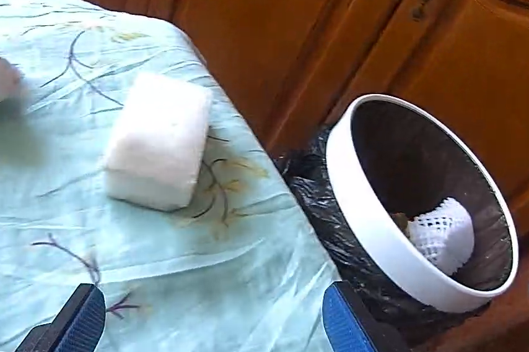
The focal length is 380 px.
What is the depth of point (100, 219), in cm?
19.3
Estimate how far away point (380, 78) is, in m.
0.583
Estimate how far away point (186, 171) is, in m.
0.194
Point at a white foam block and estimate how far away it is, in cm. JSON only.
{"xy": [154, 152], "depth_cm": 19.4}
